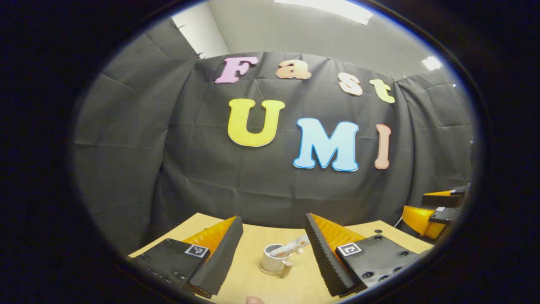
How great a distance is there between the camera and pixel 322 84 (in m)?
0.818

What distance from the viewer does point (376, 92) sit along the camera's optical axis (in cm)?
79.6

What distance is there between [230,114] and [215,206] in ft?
2.197

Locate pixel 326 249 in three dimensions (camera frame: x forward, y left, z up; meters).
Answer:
(0.069, -0.040, -0.078)

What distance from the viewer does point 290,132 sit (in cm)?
78.6

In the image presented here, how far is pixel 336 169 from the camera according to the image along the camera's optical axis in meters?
0.738

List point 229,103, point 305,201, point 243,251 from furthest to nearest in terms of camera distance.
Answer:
1. point 229,103
2. point 305,201
3. point 243,251

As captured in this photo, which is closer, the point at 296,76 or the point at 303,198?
the point at 303,198

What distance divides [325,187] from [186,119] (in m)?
1.081

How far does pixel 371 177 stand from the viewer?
0.723 metres

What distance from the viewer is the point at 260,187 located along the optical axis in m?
0.749

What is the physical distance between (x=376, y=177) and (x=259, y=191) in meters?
0.808

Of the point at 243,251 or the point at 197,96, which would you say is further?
the point at 197,96

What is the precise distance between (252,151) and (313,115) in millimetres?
451

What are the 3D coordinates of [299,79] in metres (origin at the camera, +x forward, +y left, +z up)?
(0.837, -0.212, 0.632)

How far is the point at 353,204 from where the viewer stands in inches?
27.81

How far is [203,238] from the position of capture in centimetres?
8.4
